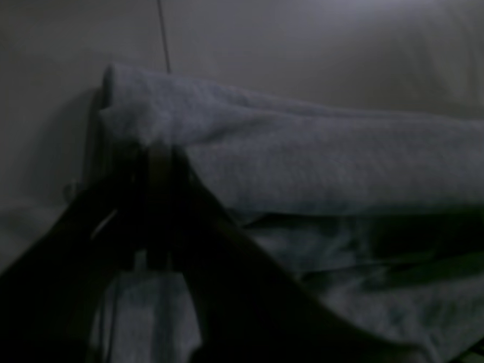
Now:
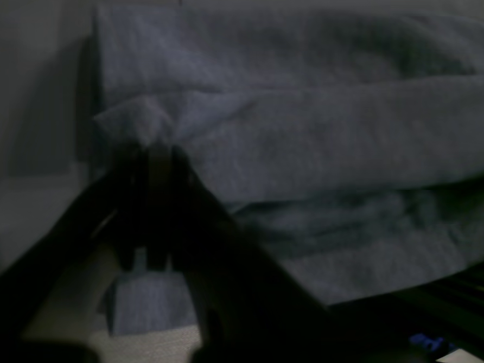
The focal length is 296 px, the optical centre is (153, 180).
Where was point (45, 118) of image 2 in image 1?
[26, 231]
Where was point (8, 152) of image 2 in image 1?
out of view
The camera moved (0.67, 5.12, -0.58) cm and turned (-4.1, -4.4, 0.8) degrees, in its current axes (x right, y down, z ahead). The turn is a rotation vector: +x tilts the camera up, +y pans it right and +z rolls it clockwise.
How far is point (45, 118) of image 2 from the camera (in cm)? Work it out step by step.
Match in image 1: (26, 231)
Lens distortion: small
With the camera's turn undone = (26, 231) rotated by (4.1, 4.4, -0.8) degrees = (54, 210)
Shift in y = 210 - 118 = 92 px
Pixels from centre = 210 - 180 = 30 px
Depth = (focal length · move down - pixels from centre · move ahead) / shift = (296 · 5.12 - 30 · (-0.58)) / 92 = (1515.52 - (-17.4)) / 92 = 1532.92 / 92 = 16.7 cm
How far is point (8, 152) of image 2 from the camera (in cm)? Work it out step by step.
Match in image 1: out of view, so can't triangulate
Depth ≈ 16.3 cm
